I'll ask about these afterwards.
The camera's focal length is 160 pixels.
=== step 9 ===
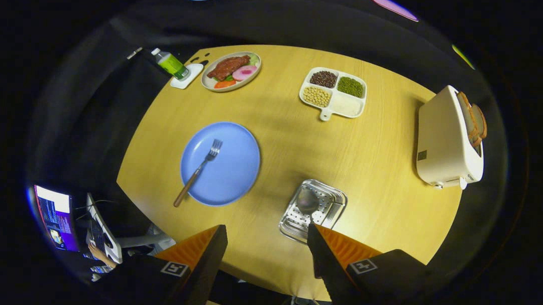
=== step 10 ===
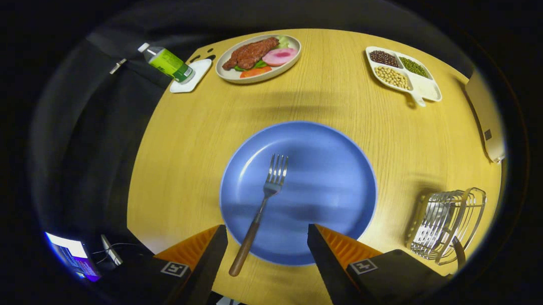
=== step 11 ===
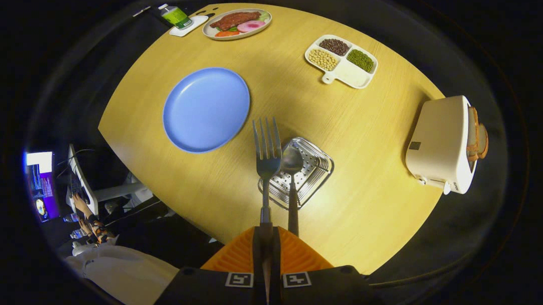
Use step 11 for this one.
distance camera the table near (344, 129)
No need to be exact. 30 cm
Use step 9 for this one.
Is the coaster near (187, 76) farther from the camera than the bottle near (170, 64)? yes
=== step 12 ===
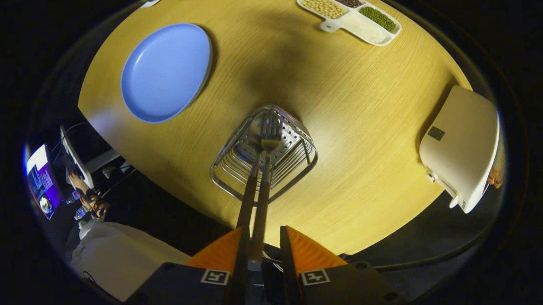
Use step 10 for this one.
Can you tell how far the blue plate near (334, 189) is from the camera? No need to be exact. 19 cm
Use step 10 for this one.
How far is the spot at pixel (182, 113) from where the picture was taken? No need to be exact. 35 cm
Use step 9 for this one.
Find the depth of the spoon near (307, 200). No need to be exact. 29 cm
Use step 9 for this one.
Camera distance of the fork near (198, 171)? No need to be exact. 35 cm
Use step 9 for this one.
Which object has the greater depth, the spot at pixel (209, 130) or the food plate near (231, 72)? the food plate near (231, 72)
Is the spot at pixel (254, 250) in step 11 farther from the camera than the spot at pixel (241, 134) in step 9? no
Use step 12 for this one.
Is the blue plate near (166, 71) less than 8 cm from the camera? no
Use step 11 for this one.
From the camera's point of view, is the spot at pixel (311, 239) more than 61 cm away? no
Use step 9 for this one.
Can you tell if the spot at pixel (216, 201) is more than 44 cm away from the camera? no
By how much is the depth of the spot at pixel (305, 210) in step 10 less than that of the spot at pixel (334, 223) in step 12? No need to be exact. 10 cm
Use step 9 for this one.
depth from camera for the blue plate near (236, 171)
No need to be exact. 34 cm
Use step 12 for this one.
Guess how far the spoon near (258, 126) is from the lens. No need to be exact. 23 cm
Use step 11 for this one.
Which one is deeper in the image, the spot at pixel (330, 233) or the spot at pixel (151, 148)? the spot at pixel (151, 148)
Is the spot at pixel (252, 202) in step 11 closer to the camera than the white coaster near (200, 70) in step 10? yes
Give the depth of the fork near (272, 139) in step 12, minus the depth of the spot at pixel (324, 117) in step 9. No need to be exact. -11 cm
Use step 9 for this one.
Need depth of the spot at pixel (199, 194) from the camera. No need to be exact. 34 cm
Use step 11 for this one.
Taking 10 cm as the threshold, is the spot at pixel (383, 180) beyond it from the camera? yes
